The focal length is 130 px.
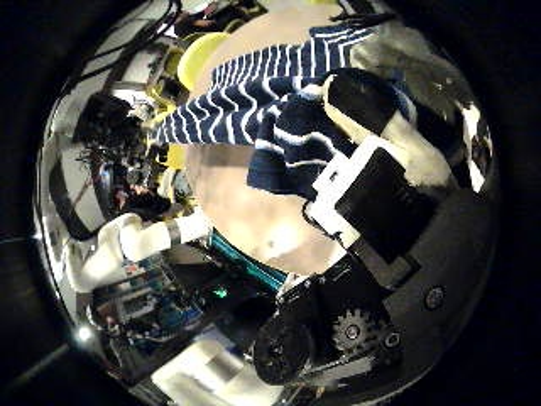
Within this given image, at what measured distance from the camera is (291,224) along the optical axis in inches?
9.37

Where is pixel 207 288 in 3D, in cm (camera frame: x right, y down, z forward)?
(-17.1, 25.4, 29.9)

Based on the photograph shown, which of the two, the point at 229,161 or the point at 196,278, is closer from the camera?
the point at 229,161

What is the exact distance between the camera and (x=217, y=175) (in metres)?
0.334

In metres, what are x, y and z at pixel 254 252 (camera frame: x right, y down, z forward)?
(-0.030, 0.129, 0.296)

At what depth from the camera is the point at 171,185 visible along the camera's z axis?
134.8 cm

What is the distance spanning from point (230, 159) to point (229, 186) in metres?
0.068

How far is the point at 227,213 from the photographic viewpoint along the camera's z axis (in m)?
0.330

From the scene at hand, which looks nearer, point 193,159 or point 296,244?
point 296,244

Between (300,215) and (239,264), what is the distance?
12.80 inches

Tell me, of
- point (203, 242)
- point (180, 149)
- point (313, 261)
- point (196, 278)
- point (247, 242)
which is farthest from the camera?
point (180, 149)

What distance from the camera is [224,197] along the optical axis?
1.080 feet

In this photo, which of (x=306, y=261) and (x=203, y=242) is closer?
(x=306, y=261)

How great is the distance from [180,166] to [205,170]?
785mm

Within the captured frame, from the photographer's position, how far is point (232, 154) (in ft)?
0.970

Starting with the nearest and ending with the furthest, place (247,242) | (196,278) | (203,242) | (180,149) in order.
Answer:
1. (247,242)
2. (196,278)
3. (203,242)
4. (180,149)

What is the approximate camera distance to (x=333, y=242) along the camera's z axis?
0.655ft

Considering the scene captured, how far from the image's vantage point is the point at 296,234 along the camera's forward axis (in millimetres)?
235

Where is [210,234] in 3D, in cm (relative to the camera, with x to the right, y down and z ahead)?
(-22.8, 13.9, 48.2)

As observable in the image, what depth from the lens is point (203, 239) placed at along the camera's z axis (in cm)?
51.0

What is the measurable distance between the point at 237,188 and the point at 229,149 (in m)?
0.101

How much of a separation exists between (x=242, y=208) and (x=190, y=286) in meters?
0.305

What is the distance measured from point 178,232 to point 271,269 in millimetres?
335
